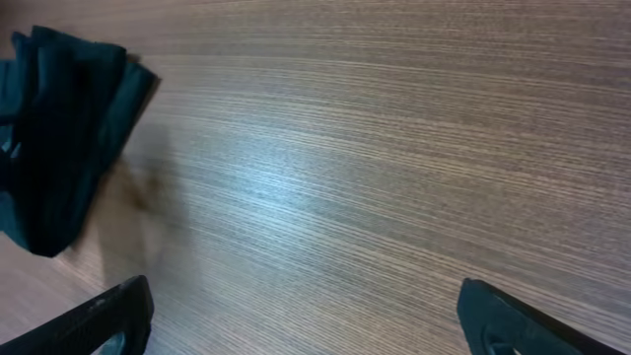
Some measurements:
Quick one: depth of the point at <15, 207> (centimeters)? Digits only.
35.0
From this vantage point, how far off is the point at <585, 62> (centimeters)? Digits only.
20.4
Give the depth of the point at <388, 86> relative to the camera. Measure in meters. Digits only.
0.256
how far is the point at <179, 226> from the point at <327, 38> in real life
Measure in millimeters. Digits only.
228
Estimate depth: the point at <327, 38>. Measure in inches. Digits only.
11.4
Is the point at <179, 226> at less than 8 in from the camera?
no
